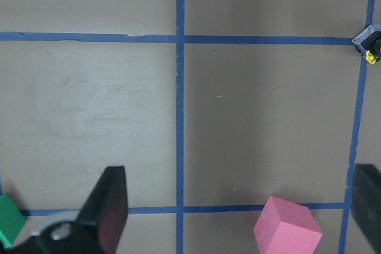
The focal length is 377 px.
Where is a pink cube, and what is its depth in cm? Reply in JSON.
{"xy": [288, 242], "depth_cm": 47.7}
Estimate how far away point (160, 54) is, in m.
0.47
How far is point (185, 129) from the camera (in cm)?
49.8
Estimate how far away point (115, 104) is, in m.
0.48
